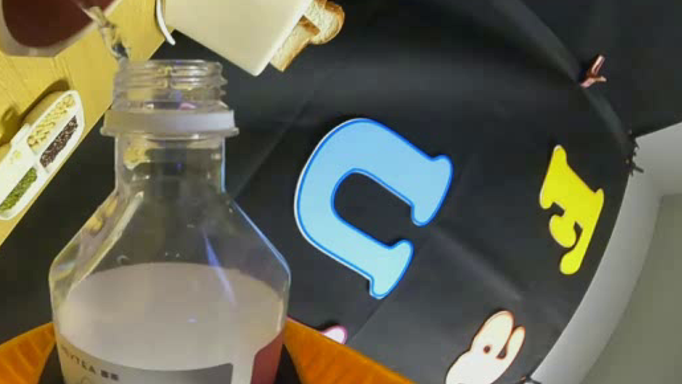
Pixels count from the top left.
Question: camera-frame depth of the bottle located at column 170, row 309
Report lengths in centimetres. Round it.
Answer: 9 cm, roughly.

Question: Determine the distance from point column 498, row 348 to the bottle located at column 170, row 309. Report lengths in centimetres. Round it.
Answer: Looks like 107 cm.

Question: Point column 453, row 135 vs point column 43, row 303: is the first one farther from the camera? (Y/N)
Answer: Y

